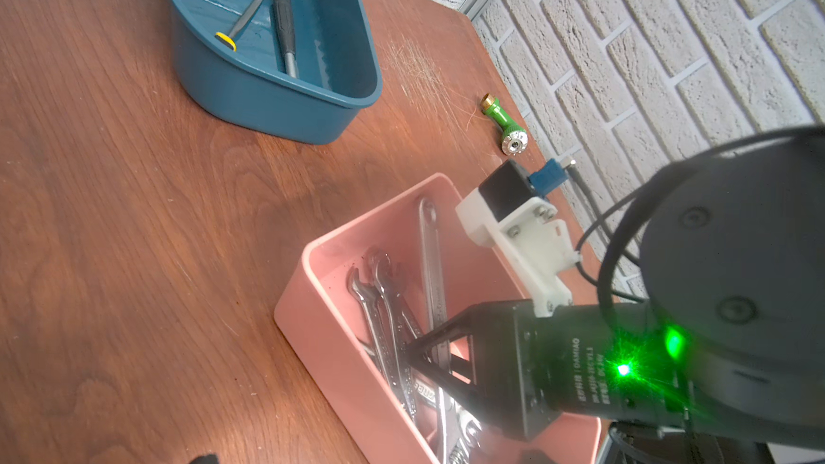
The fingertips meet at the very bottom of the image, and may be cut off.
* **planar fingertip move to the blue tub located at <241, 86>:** Left: 9.3cm, up: 9.9cm.
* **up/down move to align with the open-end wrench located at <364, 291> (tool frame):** Down: 4.2cm.
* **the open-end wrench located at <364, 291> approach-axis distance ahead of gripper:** 17.0cm.
